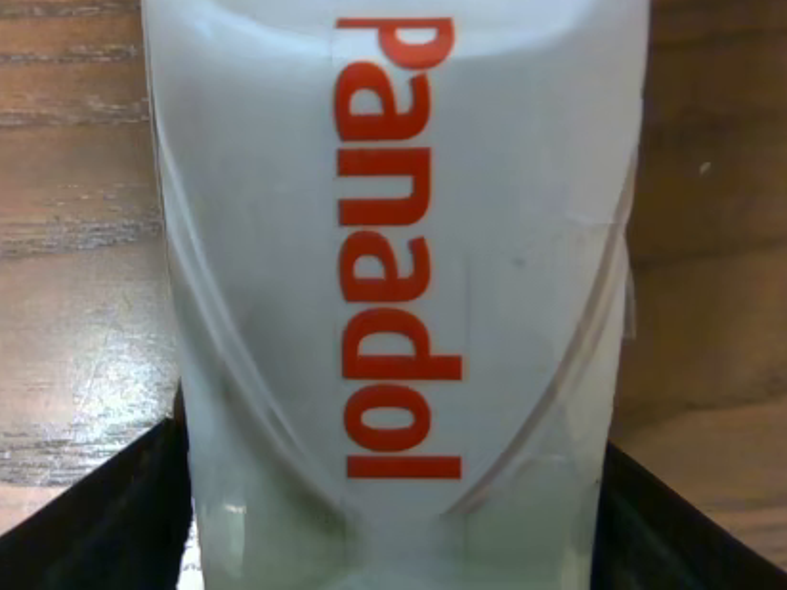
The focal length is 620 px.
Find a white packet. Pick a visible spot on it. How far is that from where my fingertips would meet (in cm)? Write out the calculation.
Where the fingertips would meet: pixel (371, 471), depth: about 9.5 cm
White packet: pixel (398, 71), depth: about 5.5 cm
Forward = object depth - fingertip depth = 5.5 - 9.5 = -4.0 cm
Right of the fingertips: about 0.2 cm
Down from the fingertips: about -5.0 cm
Distance = sqrt(forward^2 + right^2 + down^2) = sqrt((-4.0)^2 + 0.2^2 + (-5.0)^2) = 6.4 cm
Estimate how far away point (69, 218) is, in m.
0.088
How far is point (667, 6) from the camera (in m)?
0.083
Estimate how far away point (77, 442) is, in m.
0.097
